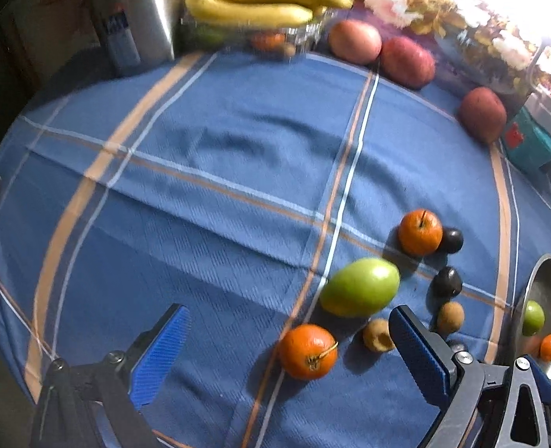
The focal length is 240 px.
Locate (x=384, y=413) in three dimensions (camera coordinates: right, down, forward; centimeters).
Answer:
(8.5, 14.9, 13.1)

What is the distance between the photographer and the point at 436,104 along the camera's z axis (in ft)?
0.831

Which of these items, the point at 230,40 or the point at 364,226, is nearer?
the point at 364,226

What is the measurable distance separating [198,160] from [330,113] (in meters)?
0.137

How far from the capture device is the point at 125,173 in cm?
19.1

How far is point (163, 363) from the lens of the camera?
0.077 meters

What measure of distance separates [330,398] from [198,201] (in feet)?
0.595

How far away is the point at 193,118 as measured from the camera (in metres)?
0.214

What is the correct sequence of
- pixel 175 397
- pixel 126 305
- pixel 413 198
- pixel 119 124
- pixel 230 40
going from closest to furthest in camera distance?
pixel 175 397
pixel 126 305
pixel 413 198
pixel 119 124
pixel 230 40

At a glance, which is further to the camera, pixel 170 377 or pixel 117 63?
pixel 117 63

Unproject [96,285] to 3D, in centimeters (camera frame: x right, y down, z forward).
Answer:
(-15.1, 4.9, 15.7)

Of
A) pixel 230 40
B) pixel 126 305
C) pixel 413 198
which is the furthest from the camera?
pixel 230 40

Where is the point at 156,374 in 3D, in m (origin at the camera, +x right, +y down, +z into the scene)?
(-0.046, 0.056, 0.071)

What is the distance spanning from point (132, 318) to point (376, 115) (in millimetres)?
300

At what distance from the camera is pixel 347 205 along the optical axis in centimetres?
18.9

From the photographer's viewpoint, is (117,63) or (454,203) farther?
(117,63)

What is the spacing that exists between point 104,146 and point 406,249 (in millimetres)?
308

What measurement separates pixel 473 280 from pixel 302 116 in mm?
233

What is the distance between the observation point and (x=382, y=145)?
0.698ft

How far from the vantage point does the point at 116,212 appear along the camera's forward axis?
0.178m

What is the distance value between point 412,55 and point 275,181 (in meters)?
0.254

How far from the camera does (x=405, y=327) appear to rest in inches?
3.38

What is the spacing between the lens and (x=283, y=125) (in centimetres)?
21.2
